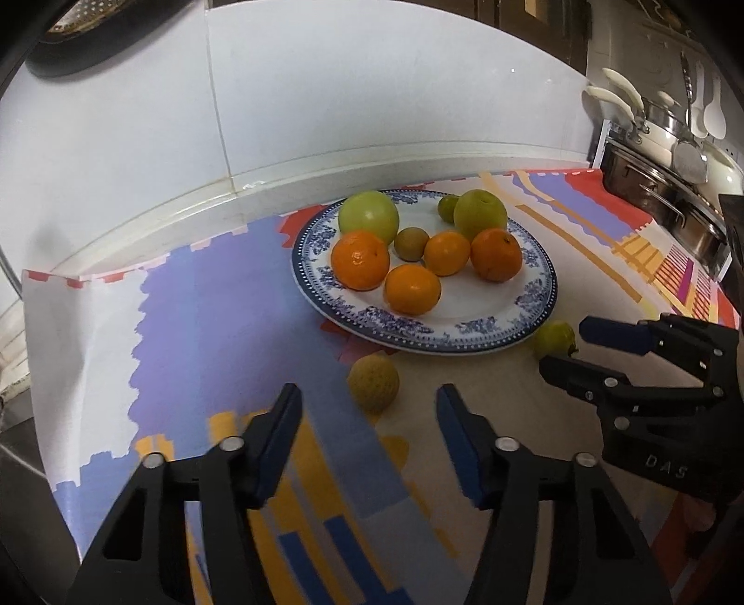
Query: To centre the blue-rimmed white plate at <493, 337> in view, should the wrist camera pan left or right?
Result: right
Query: Reading the image from its left edge, does the small green fruit at <552, 339> come later than the yellow-brown small fruit at <374, 382>?
Result: yes
